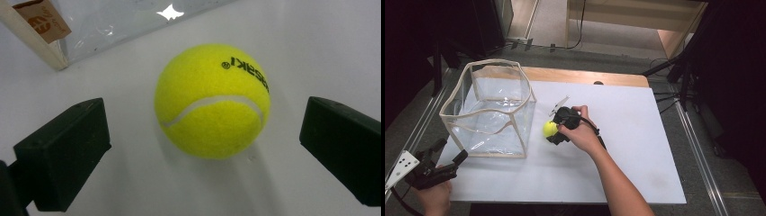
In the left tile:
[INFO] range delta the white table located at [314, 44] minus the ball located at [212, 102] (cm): 7.2
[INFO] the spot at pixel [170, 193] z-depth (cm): 13.8
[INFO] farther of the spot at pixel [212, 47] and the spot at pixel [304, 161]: spot at pixel [304, 161]
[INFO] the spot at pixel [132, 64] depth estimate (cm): 15.8
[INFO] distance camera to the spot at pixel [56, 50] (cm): 14.2
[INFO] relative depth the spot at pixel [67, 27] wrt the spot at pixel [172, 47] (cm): -2.8
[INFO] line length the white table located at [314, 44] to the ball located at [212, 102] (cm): 12.7
